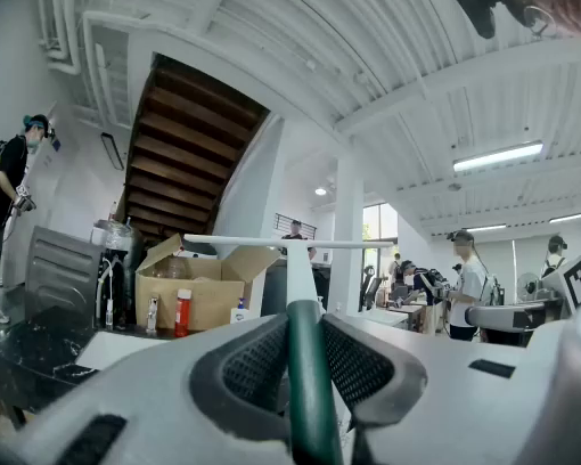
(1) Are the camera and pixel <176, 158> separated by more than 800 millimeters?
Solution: Yes.
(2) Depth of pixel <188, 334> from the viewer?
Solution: About 68.6 centimeters.
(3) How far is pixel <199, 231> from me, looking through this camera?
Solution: About 261.8 centimeters.
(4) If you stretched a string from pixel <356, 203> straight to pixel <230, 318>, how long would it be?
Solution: About 156.2 centimeters.
